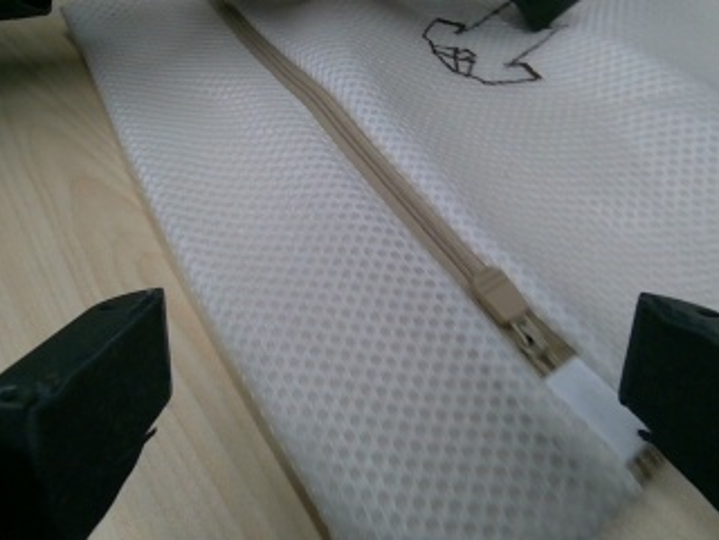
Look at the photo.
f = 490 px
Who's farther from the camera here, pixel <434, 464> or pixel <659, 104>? pixel <659, 104>
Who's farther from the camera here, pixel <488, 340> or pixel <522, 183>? pixel <522, 183>
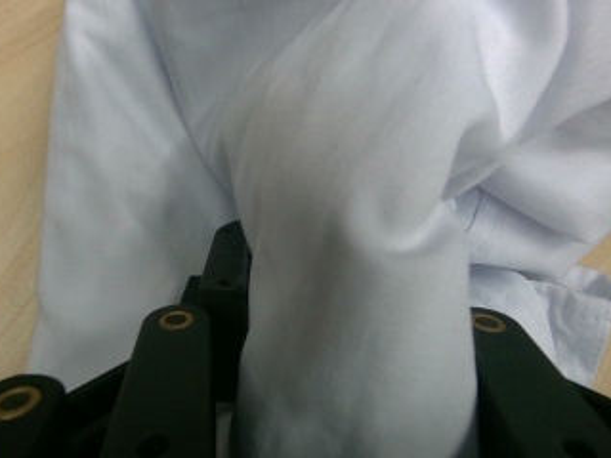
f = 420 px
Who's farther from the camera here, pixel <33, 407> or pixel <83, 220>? pixel <83, 220>
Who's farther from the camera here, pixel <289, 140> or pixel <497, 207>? pixel <497, 207>
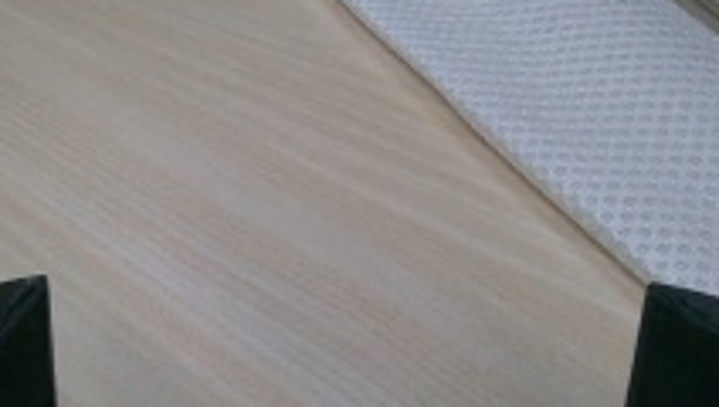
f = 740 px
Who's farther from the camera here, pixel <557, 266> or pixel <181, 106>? pixel <181, 106>
